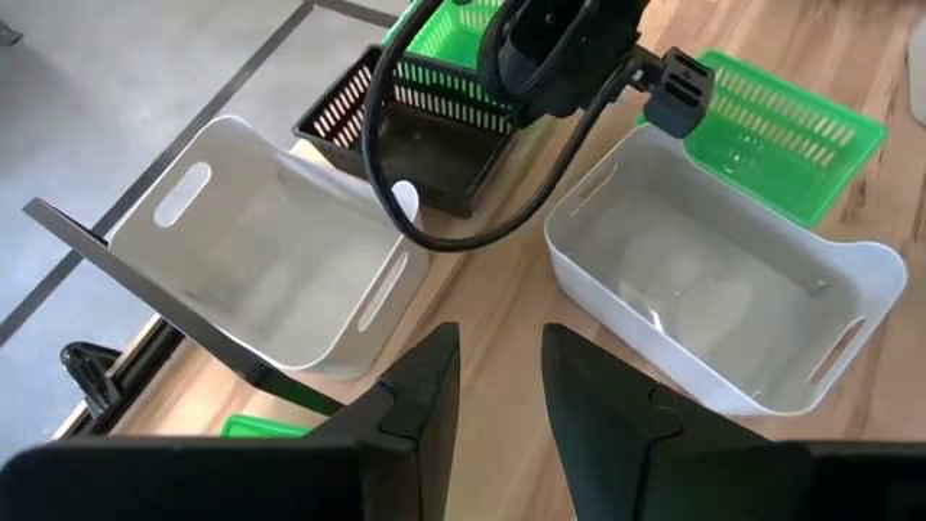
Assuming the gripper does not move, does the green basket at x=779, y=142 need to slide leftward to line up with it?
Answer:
Yep
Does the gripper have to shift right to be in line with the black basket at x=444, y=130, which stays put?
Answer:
Nope
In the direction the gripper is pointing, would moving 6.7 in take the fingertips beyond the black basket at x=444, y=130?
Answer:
Nope
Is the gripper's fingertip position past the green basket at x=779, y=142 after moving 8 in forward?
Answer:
Nope
